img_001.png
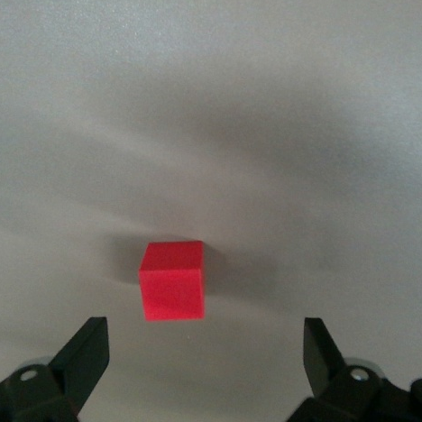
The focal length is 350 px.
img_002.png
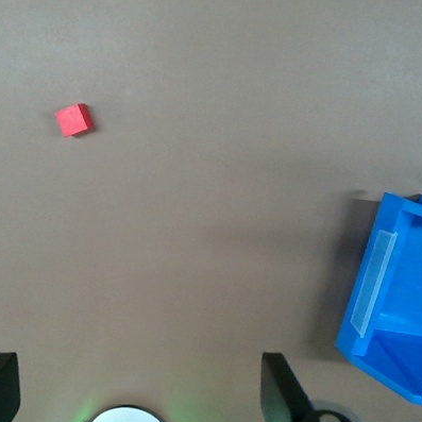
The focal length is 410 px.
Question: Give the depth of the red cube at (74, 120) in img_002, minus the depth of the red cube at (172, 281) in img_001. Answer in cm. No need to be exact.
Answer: 35 centimetres

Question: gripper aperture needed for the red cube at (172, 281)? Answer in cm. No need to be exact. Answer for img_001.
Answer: 4 centimetres

